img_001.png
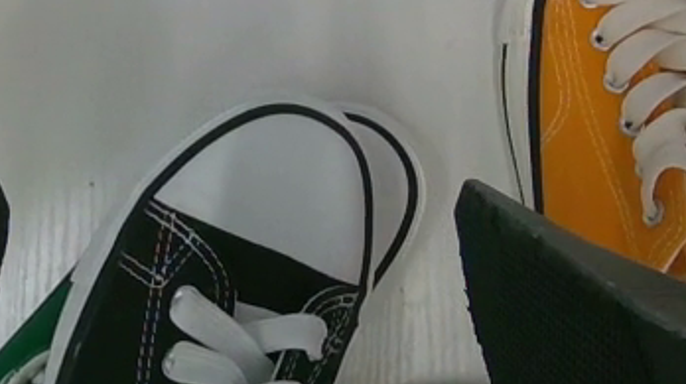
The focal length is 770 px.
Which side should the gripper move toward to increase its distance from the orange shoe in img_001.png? left
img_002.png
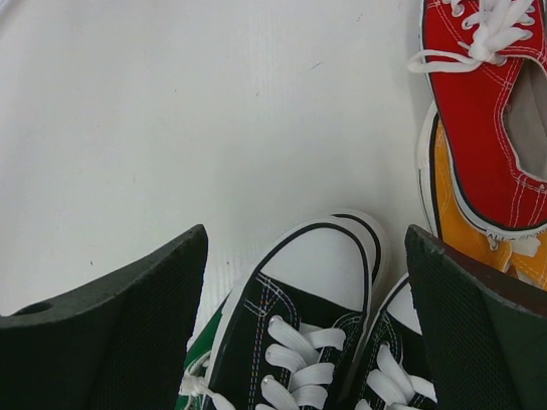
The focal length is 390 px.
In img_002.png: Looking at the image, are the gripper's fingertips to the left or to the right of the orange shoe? left
